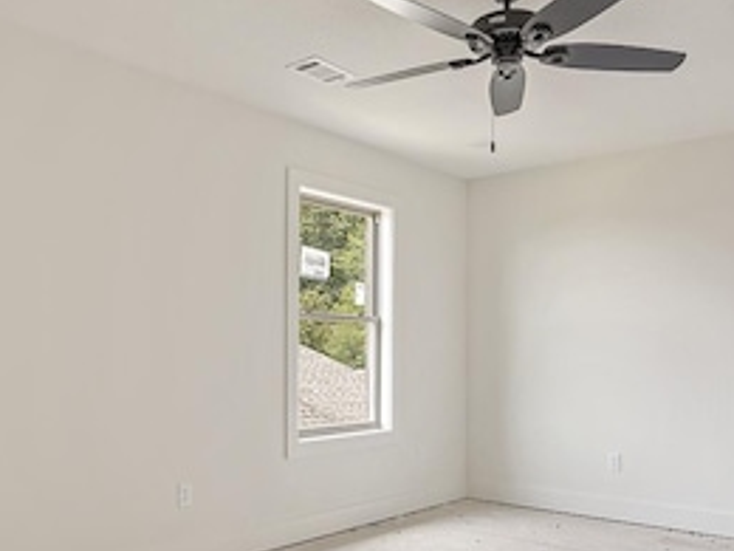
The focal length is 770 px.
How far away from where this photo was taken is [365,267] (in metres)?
5.43

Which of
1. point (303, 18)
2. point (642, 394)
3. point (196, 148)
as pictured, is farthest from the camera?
point (642, 394)

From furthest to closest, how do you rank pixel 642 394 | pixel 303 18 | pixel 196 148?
1. pixel 642 394
2. pixel 196 148
3. pixel 303 18

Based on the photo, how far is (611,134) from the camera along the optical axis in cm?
503

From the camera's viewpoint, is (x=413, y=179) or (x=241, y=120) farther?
(x=413, y=179)

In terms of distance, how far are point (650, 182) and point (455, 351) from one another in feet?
5.96

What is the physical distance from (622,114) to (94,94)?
2884mm

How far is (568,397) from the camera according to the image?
554 cm

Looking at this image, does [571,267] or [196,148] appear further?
[571,267]

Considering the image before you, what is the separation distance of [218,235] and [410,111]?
1.30 metres

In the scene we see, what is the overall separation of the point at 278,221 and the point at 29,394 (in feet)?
5.92

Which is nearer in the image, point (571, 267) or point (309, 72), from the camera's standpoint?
point (309, 72)

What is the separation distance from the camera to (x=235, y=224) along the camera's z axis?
169 inches

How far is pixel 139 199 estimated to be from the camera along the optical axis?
12.6 ft

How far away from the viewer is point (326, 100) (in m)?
4.36

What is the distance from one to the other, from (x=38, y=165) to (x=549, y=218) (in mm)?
3655

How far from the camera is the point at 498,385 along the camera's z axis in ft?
19.4

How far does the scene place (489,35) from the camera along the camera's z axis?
287cm

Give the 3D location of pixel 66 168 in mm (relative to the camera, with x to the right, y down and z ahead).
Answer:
(-1384, -470, 3547)

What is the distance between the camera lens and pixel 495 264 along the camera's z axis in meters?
6.03

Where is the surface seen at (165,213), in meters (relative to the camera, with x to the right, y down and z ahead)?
(-1.04, -0.29, 3.95)

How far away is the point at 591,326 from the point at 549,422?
0.76 m

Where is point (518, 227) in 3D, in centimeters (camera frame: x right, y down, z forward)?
(112, -32, 594)
